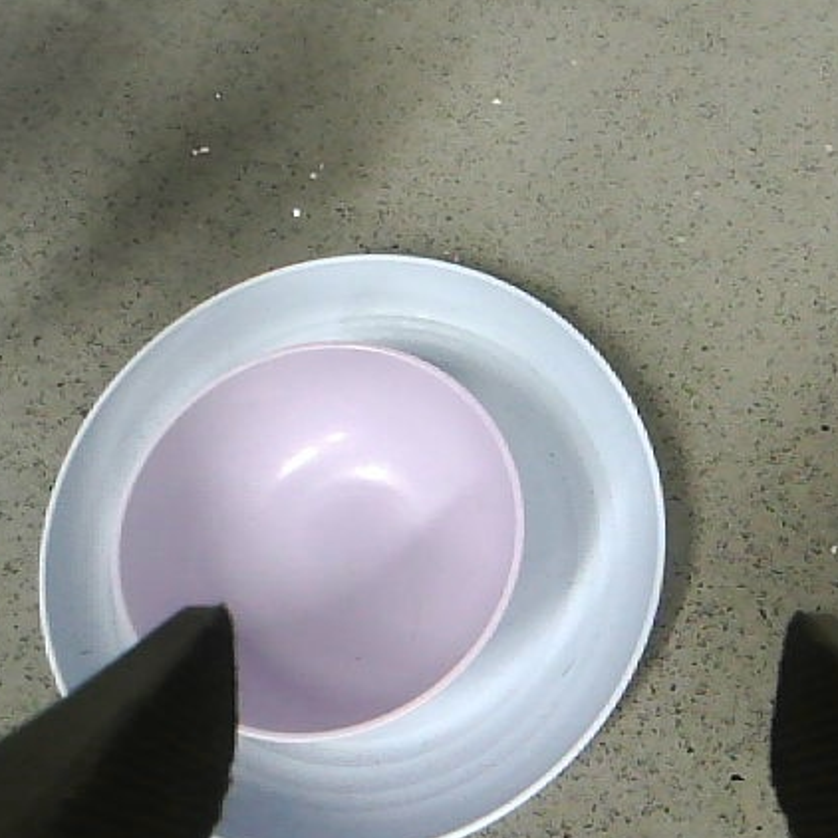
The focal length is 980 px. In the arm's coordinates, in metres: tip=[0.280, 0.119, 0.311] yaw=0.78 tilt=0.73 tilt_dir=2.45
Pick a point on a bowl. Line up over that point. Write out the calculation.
Bowl: at (330, 491)
Where the gripper would land: (553, 756)
Offset right in the picture ~ -0.086 m
Offset up in the picture ~ 0.096 m
Picture right, in the arm's axes = (cos(yaw), sin(yaw)) = (cos(0.78), sin(0.78)) = (0.711, 0.703)
Picture up, in the arm's axes = (-sin(yaw), cos(yaw)) = (-0.703, 0.711)
Move = offset right * picture right + offset up * picture up = -0.086 * (0.711, 0.703) + 0.096 * (-0.703, 0.711) = (-0.129, 0.008) m
Goal = tip + move = (0.280, 0.119) + (-0.129, 0.008) = (0.151, 0.127) m
Length of the move = sqrt((-0.129)**2 + 0.008**2) = 0.129 m
Already lined up (within 0.02 m)? 0.129 >= 0.02, so no
